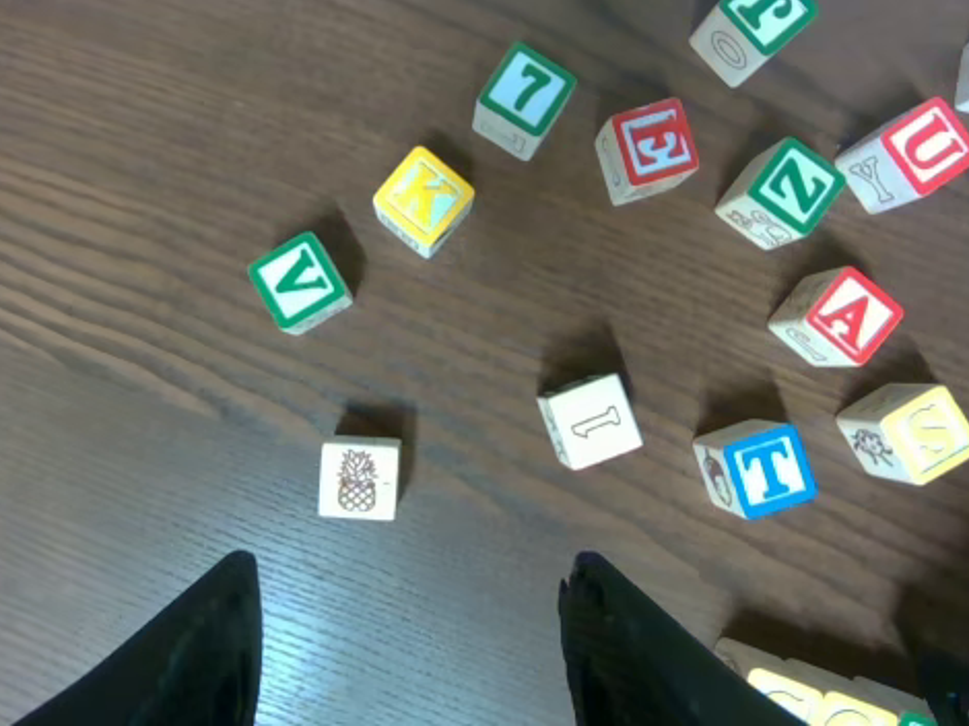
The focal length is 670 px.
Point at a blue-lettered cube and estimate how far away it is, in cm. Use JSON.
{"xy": [757, 475], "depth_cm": 26.0}
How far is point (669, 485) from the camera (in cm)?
29.0
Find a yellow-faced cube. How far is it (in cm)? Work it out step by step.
Pixel: (427, 196)
Edges: (396, 235), (450, 170)
Size in the image = √((450 − 396)² + (235 − 170)²) = 85 px
Actual size ≈ 3.3 cm
Depth = focal length × actual size / size in the image = 670 × 3.3 / 85 = 26.0 cm
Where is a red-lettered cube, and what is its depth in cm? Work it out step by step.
Pixel: (646, 141)
Edges: (633, 109), (659, 190)
Size in the image = √((659 − 633)² + (190 − 109)²) = 85 px
Actual size ≈ 3.3 cm
Depth = focal length × actual size / size in the image = 670 × 3.3 / 85 = 26.0 cm
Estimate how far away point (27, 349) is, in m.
0.30
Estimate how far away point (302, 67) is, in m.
0.30
